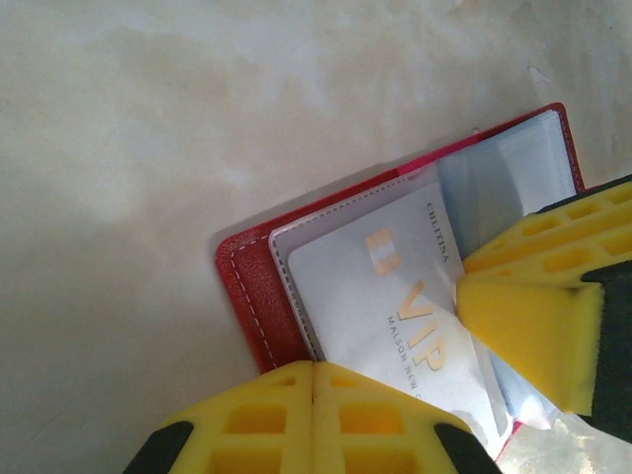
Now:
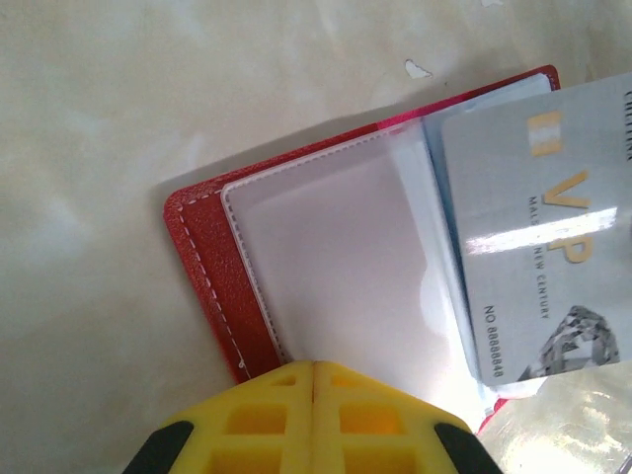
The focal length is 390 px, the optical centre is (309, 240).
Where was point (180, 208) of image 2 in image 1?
moved
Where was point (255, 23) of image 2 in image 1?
[363, 94]
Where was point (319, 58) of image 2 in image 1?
[409, 125]
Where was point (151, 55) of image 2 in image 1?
[287, 120]
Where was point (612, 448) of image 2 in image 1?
out of view
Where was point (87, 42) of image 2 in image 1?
[242, 108]
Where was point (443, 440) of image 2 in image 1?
on the gripper
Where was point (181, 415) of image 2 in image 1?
on the gripper
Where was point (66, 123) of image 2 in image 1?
[222, 176]
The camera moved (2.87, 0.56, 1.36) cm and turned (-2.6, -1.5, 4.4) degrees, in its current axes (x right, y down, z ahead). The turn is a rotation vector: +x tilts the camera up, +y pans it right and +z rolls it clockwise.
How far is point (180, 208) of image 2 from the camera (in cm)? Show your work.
Same point in image 1: it moved, so can't triangulate
Depth ~ 8.4 cm
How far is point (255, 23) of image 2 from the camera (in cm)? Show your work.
Same point in image 1: (363, 94)
Lens distortion: small
With the camera's turn undone = (363, 94) rotated by (2.6, 1.5, -4.4) degrees = (362, 69)
Shift in x = 362 - 255 = 107 px
Pixels from centre = 362 - 309 = 53 px
Depth = (focal length * move right - pixels from centre * move ahead) / shift = (390 * 2.87 - 53 * 1.36) / 107 = (1119.3 - 72.08) / 107 = 1047.22 / 107 = 9.8 cm
